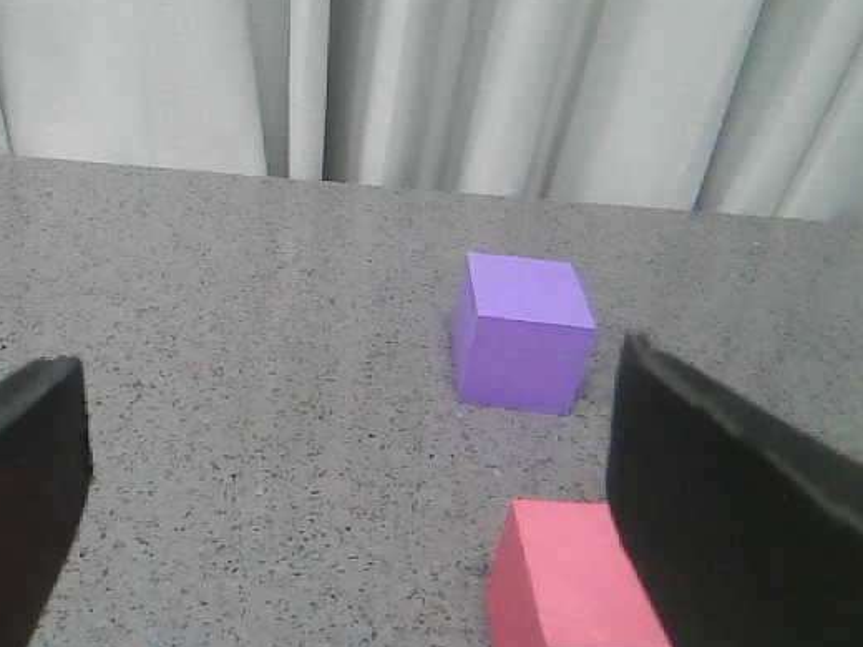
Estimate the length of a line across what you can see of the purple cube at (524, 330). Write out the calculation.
Actual size ≈ 8.4 cm
Edge pixels: (515, 408), (533, 259)
Size in pixels = √((533 - 515)² + (408 - 259)²) = 150 px
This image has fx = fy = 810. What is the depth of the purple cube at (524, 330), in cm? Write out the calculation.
Depth = focal length · actual size / size in pixels = 810 · 8.4 / 150 = 45.4 cm
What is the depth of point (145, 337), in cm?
46.4
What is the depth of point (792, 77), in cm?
61.5
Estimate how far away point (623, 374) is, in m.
0.10
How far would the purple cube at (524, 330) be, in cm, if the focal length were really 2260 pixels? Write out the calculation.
Depth = focal length · actual size / size in pixels = 2260 · 8.4 / 150 = 126.6 cm
